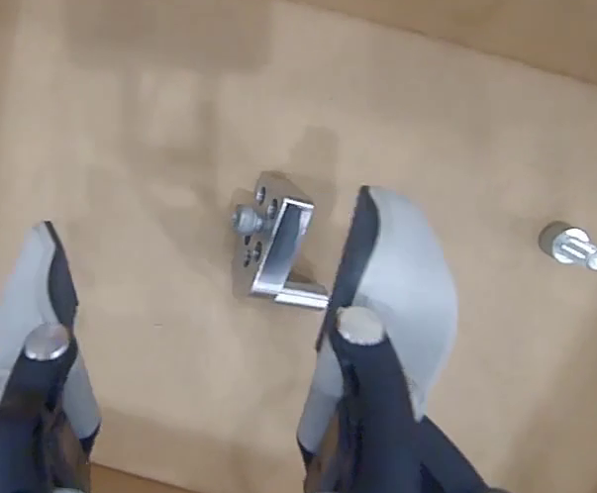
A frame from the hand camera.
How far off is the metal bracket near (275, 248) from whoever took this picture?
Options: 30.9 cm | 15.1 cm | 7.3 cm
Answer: 15.1 cm
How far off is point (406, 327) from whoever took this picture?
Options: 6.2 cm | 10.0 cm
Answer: 10.0 cm
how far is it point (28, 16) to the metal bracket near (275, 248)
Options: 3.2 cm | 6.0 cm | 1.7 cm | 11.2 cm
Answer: 11.2 cm
